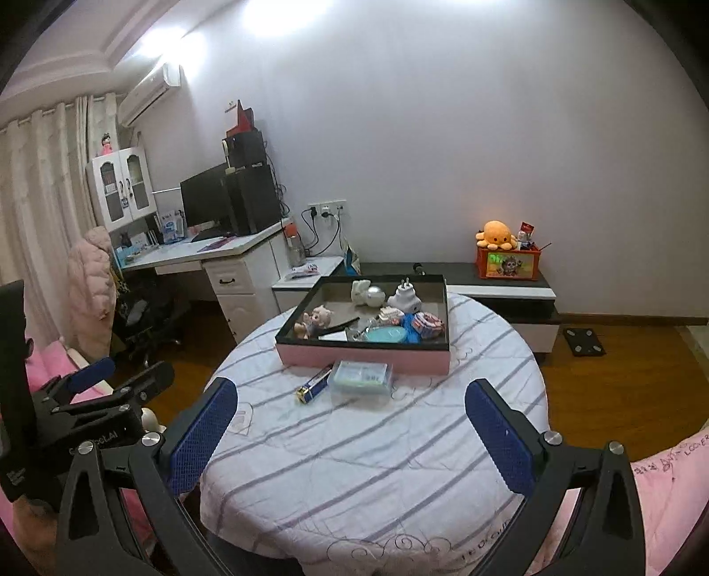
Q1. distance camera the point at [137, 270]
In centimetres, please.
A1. about 174.3 cm

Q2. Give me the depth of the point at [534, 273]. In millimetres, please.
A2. about 1139 mm

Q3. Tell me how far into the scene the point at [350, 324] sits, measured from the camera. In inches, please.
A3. about 19.9 in

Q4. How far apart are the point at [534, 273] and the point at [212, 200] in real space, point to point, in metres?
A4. about 1.948 m

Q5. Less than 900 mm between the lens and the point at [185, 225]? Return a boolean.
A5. false

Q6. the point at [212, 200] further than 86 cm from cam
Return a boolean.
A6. true

